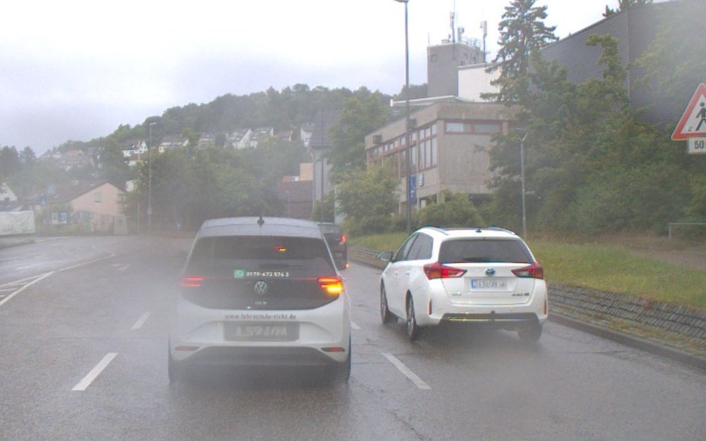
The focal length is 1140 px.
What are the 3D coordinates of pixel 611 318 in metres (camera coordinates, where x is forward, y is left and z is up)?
(16.94, -3.79, -1.37)

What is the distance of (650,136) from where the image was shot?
45433 millimetres

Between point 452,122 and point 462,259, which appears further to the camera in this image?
point 452,122

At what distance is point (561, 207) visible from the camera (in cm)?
4758

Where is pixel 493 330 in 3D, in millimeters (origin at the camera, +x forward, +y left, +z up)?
(14575, -1785, -1327)

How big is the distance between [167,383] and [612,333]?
775cm

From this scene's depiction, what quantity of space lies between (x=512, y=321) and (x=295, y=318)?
4.66m

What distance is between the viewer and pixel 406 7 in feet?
154

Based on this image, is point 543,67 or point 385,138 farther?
point 385,138

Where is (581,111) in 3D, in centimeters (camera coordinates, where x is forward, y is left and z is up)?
(5037, -1000, 457)

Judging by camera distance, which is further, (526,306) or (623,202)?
(623,202)

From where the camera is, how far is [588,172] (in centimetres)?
4727

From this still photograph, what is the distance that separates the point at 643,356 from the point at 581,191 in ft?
110

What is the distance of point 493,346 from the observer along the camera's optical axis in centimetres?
1429

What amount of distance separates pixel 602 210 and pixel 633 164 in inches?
96.7

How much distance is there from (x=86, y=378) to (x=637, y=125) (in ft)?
126

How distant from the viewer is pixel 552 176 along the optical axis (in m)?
48.9

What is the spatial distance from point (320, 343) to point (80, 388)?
7.51ft

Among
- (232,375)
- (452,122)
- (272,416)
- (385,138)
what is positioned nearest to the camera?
(272,416)

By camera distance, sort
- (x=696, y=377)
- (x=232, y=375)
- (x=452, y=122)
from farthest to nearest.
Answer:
(x=452, y=122) → (x=696, y=377) → (x=232, y=375)

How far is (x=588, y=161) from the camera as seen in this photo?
46582 mm

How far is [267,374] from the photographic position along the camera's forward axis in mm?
10058

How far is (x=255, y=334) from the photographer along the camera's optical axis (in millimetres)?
9978
